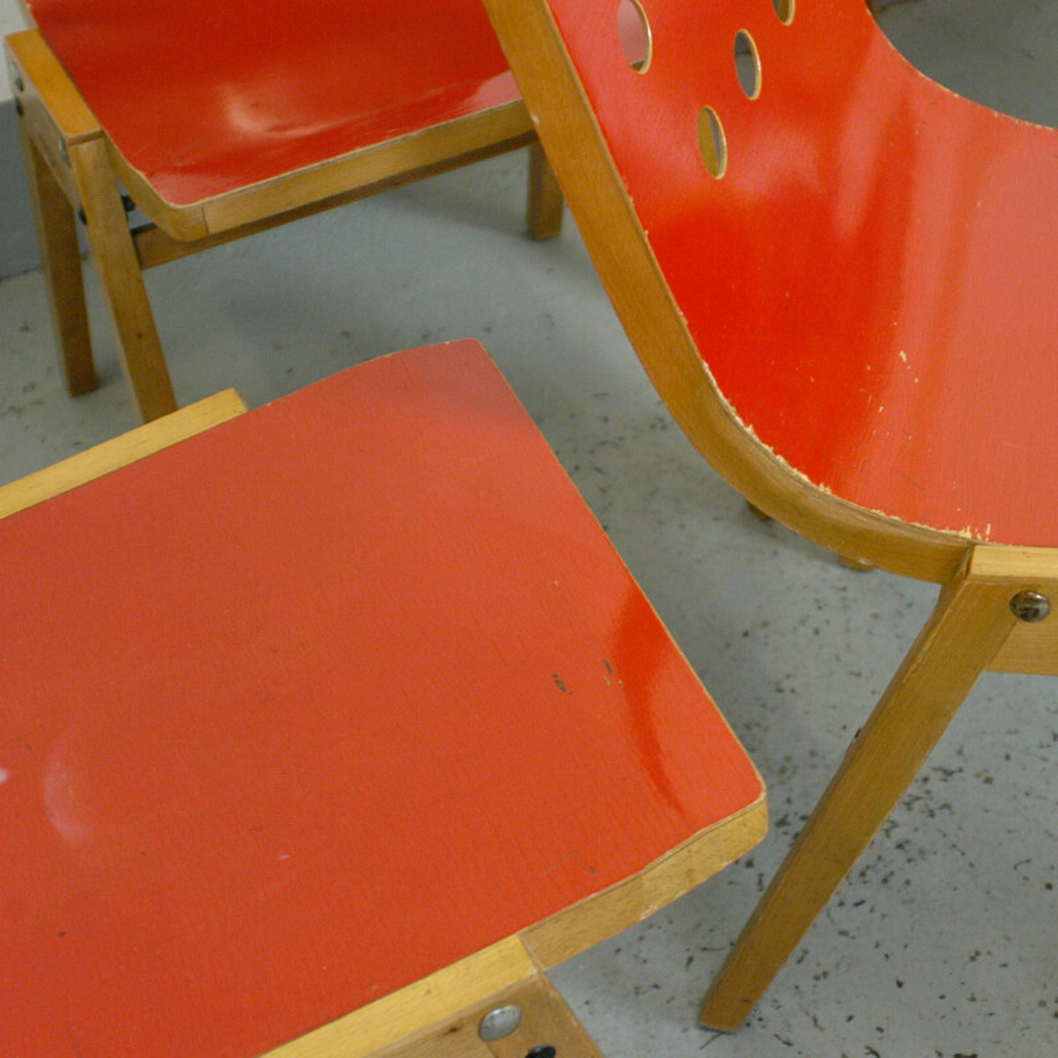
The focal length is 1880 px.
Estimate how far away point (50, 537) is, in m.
1.250
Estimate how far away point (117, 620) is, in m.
1.207
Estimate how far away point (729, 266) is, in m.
1.226
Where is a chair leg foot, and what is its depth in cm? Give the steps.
Pixel: (864, 787)
Edge pixels: (713, 1025), (995, 585)
Size in the image = sqrt((995 - 713)**2 + (1025 - 585)**2) = 523 px
Physical size ~ 36.0 cm
Distance = focal length * physical size / size in the image = 1880 * 36.0 / 523 = 129.4 cm
